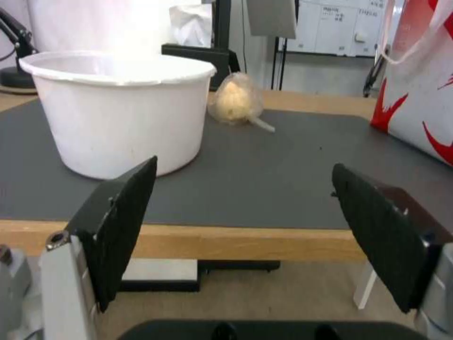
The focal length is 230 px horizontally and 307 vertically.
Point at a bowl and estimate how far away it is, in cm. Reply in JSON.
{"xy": [118, 114], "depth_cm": 24.2}
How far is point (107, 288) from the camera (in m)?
0.084
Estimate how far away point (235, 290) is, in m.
1.149
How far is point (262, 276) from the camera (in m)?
1.224
